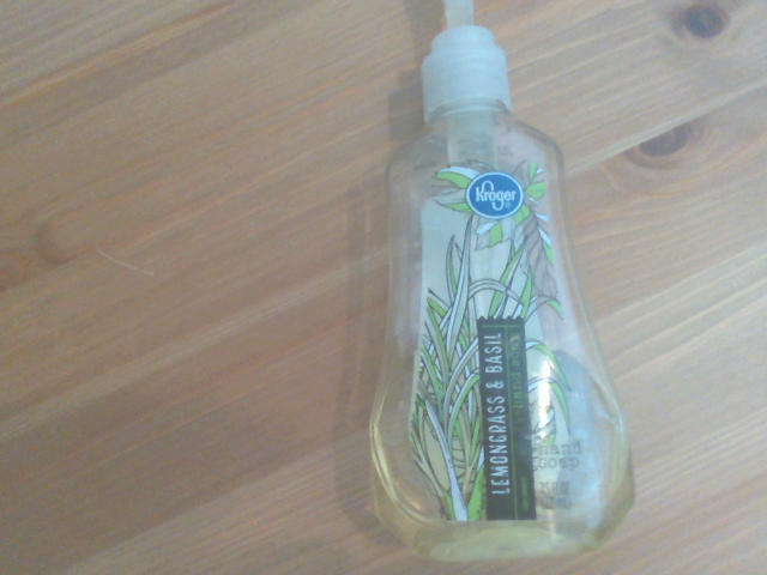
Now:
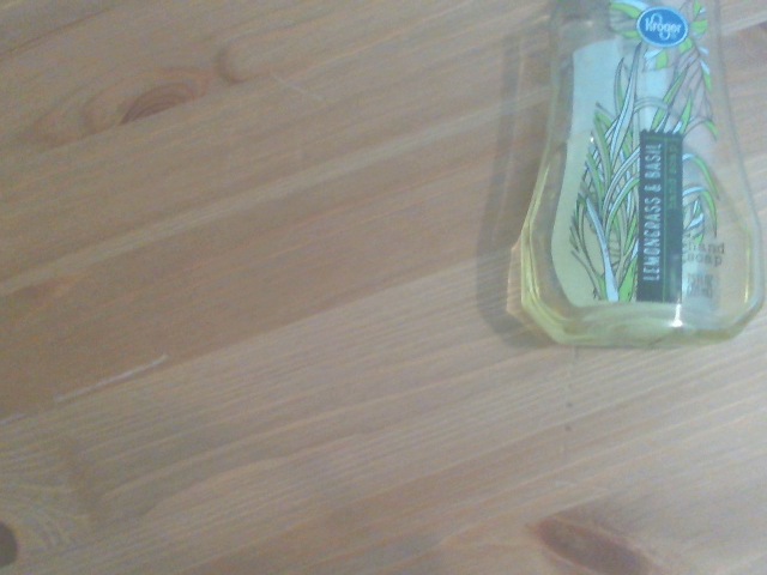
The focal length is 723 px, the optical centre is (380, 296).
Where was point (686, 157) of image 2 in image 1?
[529, 345]
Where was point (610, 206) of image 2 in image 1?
[451, 409]
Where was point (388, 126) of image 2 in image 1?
[228, 300]
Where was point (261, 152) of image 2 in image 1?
[90, 341]
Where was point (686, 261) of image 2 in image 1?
[537, 469]
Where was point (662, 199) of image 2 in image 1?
[506, 397]
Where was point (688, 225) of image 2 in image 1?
[537, 425]
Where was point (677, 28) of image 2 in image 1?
[512, 195]
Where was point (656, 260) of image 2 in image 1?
[504, 470]
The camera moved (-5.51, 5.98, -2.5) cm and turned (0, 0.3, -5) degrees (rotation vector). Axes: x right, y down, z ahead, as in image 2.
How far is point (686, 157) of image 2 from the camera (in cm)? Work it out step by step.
In image 1: (529, 345)
Lens distortion: small
Without the rotation = (529, 345) rotated by (0, -0.3, 5) degrees = (520, 358)
Shift in y = 358 - 157 = 201 px
Pixels from centre = 358 - 296 = 62 px
Depth = (focal length × move down - pixels from centre × move ahead) / shift = (723 × 5.98 - 62 × (-2.5)) / 201 = (4323.54 - (-155)) / 201 = 4478.54 / 201 = 22.3 cm
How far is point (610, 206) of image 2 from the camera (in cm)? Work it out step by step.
In image 1: (451, 409)
Lens distortion: small
Without the rotation = (451, 409) rotated by (0, -0.3, 5) degrees = (437, 415)
Shift in y = 415 - 206 = 209 px
Pixels from centre = 415 - 296 = 119 px
Depth = (focal length × move down - pixels from centre × move ahead) / shift = (723 × 5.98 - 119 × (-2.5)) / 209 = (4323.54 - (-297.5)) / 209 = 4621.04 / 209 = 22.1 cm
